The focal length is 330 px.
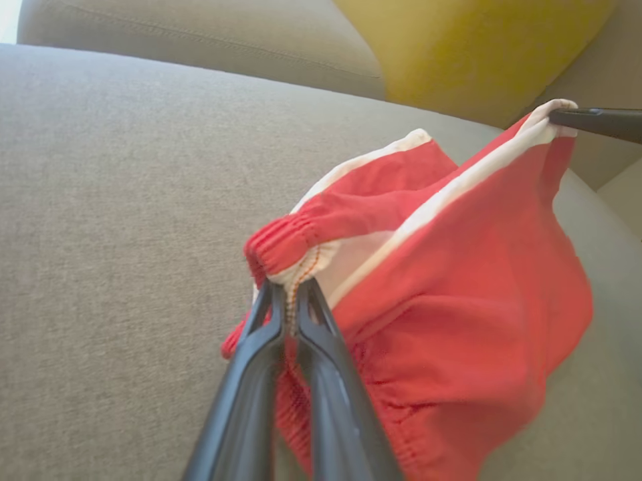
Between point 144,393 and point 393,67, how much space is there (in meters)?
0.712

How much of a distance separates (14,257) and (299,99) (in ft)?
0.878

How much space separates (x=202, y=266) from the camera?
0.159 m

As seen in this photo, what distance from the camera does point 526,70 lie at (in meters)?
0.657

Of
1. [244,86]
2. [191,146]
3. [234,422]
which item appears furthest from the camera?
[244,86]

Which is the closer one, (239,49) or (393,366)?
(393,366)

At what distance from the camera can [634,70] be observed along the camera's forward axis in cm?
61.2

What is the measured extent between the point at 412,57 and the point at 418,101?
0.080m

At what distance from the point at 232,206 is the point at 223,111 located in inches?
4.08

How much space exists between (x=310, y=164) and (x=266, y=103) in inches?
3.20

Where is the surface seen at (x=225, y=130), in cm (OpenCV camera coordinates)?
(-7.0, -8.0, 23.5)

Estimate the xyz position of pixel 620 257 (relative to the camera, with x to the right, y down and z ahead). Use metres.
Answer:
(0.362, 0.021, 0.416)

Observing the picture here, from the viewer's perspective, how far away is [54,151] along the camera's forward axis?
0.537 ft

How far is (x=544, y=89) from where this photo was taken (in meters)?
0.716

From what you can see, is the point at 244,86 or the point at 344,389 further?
the point at 244,86

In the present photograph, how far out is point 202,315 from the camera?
14.4cm

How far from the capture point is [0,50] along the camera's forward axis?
202mm

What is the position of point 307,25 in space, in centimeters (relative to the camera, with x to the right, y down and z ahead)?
(-2.2, -35.1, 54.2)

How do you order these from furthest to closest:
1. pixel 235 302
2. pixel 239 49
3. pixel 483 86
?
pixel 483 86 → pixel 239 49 → pixel 235 302

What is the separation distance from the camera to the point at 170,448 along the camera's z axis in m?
0.111

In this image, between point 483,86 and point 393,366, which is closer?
point 393,366

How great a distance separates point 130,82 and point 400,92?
548mm

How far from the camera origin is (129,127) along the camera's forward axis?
0.198 meters
